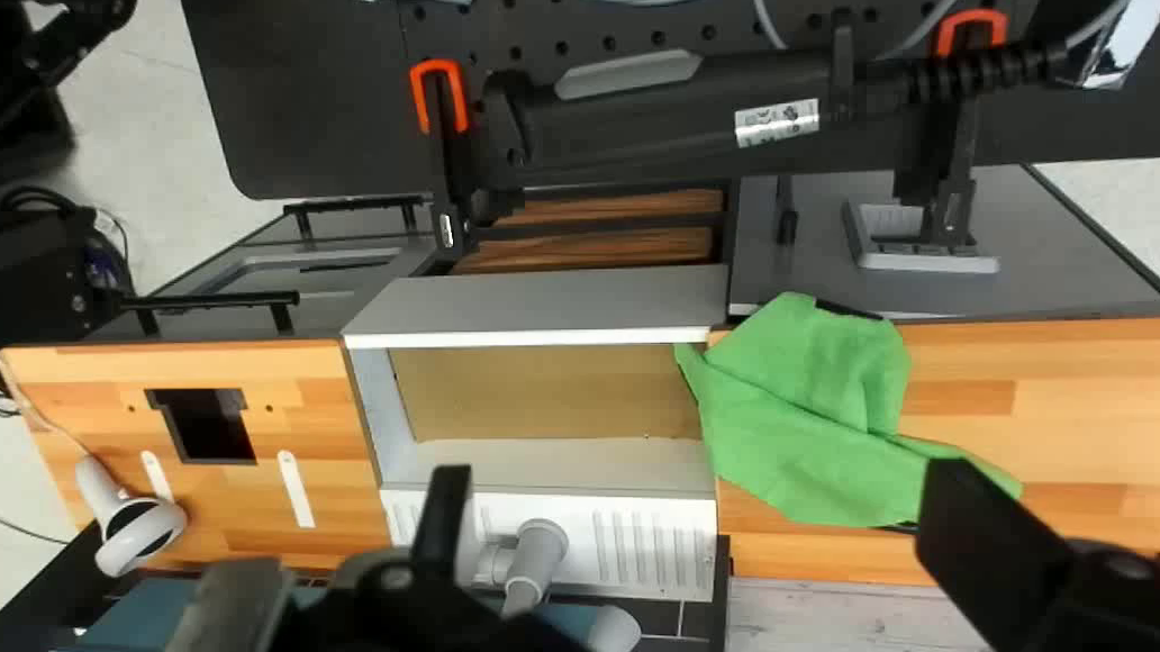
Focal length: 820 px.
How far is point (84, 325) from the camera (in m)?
1.455
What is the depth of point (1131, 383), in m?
0.607
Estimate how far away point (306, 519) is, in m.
0.872
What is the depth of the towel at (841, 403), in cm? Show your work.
True span ≈ 20.2 cm
Endpoints: (805, 295), (882, 525)
Span in the image = √((882 − 805)² + (525 − 295)²) = 243 px
Depth = focal length × true span ÷ span in the image = 820 × 20.2 ÷ 243 = 68.2 cm
